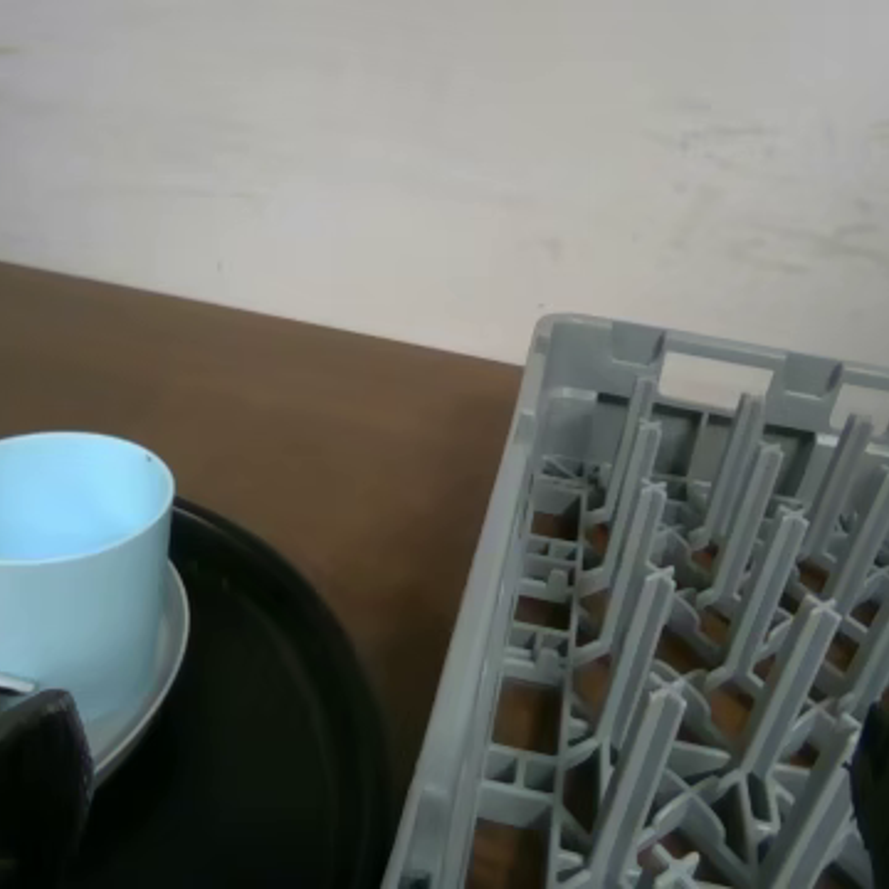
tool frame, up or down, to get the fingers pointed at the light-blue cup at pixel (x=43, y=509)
Down.
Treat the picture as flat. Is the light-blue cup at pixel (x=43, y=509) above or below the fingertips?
Above.
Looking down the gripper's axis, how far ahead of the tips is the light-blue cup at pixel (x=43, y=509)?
18.3 centimetres.
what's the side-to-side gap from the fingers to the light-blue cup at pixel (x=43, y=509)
15.7 centimetres left.
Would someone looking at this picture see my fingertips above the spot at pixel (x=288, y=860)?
Yes.
